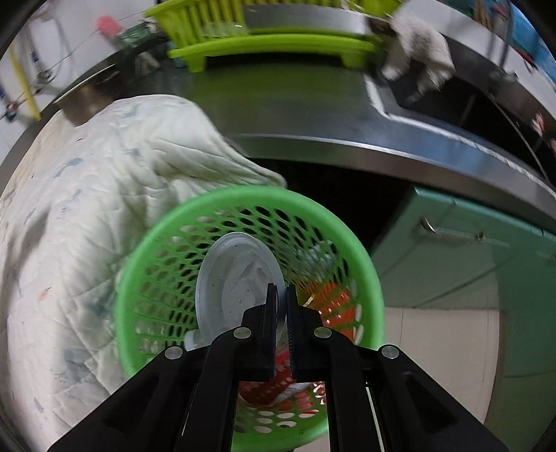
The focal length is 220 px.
Input: Is a steel counter in the frame? Write 1 for yes and 0 for no.
Output: 1
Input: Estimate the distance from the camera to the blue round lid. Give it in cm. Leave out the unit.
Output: not in frame
Input: Give me the range from the camera to point (173, 282). Give it in cm. Leave out the unit.
Output: 26.7
